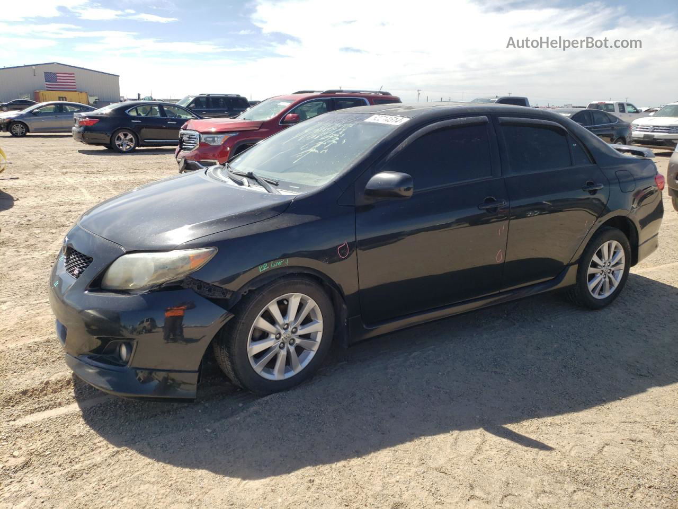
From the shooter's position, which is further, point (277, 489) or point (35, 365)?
point (35, 365)

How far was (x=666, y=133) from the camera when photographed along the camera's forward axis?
1777 centimetres

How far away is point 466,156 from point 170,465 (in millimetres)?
2787

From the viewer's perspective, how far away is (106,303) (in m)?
2.89

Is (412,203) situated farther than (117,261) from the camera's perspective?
Yes

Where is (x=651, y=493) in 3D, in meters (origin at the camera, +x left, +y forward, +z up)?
(-1.50, 2.60, -1.15)

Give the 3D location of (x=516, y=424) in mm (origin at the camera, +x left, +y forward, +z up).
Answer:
(-1022, 3117, -976)

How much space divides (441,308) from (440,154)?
1092mm

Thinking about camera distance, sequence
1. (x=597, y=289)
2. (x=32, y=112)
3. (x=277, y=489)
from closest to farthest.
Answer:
(x=277, y=489), (x=597, y=289), (x=32, y=112)

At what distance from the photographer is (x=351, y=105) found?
11766 mm

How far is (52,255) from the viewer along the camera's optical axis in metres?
5.78

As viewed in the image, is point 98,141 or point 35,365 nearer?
point 35,365

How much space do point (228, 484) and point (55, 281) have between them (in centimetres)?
166

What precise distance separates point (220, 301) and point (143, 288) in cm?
41

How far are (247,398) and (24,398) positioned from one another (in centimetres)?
131

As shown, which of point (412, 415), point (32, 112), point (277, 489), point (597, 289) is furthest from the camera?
point (32, 112)

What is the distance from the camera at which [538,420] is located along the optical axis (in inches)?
125

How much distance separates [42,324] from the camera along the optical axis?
13.6 feet

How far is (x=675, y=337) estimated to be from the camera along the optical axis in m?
4.33

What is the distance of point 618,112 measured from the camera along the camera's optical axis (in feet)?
83.3

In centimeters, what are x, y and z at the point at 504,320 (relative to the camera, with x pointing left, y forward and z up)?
(-139, 456, -55)

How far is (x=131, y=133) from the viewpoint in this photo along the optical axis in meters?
16.8

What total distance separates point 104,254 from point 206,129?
7.35 m
